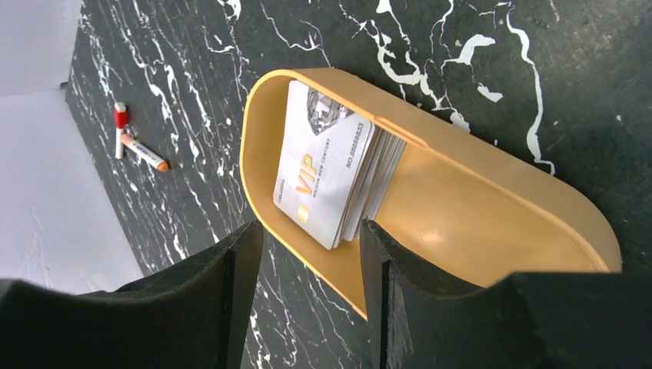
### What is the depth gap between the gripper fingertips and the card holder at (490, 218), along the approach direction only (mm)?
approximately 6mm

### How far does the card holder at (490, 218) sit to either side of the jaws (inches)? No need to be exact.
3in to the right

